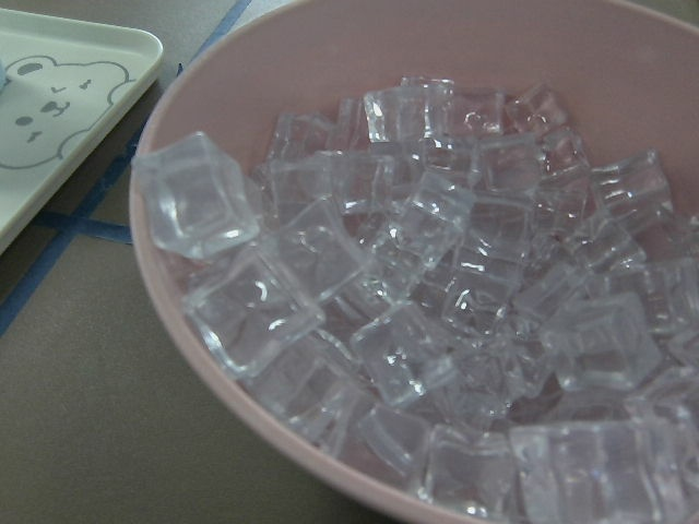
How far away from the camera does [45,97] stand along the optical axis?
1.001ft

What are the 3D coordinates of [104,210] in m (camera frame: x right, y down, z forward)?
(-0.122, -0.027, 0.252)

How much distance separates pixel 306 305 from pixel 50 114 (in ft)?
0.800

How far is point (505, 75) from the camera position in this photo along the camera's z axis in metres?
0.223

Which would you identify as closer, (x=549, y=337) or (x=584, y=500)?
(x=584, y=500)

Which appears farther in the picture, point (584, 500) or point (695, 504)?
point (695, 504)

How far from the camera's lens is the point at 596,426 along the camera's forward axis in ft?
0.299

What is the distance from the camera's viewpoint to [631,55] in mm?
198

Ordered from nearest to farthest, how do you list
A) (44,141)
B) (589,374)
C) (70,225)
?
(589,374), (70,225), (44,141)

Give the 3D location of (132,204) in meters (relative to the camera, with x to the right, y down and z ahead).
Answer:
(-0.058, -0.016, 0.136)

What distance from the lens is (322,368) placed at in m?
0.129

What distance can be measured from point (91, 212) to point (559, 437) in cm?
23.7

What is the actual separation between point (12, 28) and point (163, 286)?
1.127 ft

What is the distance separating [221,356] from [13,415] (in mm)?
121

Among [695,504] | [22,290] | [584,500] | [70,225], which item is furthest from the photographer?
[70,225]

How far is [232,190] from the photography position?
14.7 centimetres

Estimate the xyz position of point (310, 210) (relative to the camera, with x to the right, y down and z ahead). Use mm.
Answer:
(-11, -16, 148)

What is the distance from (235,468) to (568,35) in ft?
0.694

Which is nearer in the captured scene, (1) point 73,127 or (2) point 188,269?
(2) point 188,269

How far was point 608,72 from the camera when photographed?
0.205 meters

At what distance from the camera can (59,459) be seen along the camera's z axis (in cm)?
18.0

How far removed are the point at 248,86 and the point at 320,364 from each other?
0.384ft

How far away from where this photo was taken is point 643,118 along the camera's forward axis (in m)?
0.204
